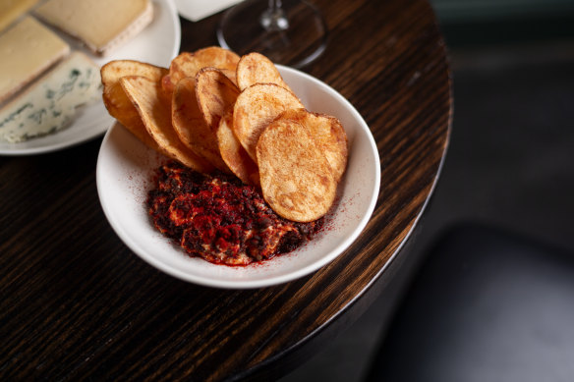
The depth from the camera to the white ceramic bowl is 46.4 cm.
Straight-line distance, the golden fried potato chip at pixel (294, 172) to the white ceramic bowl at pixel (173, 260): 8.8 cm.
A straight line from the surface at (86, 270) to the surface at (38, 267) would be 3.2 cm long.
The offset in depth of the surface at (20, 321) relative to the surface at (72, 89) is -9.7 cm.
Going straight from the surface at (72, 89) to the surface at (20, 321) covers 18.4 cm.
